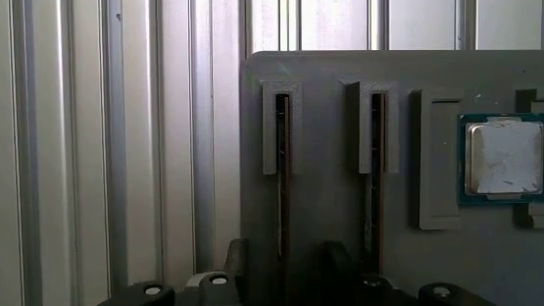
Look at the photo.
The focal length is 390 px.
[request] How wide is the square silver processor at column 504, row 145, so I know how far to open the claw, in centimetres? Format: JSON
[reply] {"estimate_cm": 3.2}
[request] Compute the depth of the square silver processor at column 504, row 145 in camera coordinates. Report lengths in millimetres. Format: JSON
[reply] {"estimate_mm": 155}
